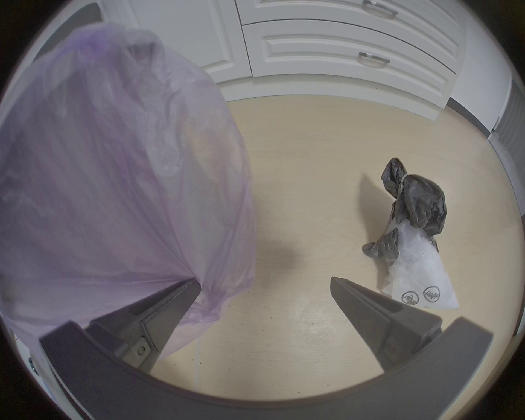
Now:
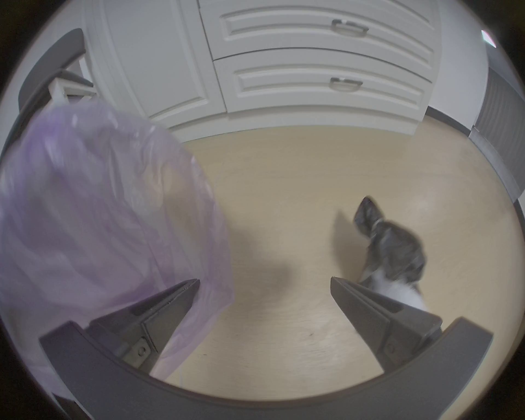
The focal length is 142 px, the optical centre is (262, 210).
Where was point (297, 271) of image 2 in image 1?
[325, 222]
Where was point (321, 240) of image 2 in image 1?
[348, 196]
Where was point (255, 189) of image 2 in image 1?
[284, 147]
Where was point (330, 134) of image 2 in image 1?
[355, 106]
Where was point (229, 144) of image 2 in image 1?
[253, 107]
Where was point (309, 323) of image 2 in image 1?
[336, 272]
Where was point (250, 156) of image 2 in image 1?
[277, 119]
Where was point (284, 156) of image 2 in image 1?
[310, 121]
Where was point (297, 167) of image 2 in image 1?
[324, 131]
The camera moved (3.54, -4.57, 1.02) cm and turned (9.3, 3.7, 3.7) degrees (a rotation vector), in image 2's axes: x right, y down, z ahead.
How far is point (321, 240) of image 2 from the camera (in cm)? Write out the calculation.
Same point in image 1: (348, 196)
Lens distortion: too large to triangulate
Estimated depth ≈ 22.8 cm
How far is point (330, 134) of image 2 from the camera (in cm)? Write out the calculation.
Same point in image 1: (355, 106)
Lens distortion: too large to triangulate
Estimated depth ≈ 42.1 cm
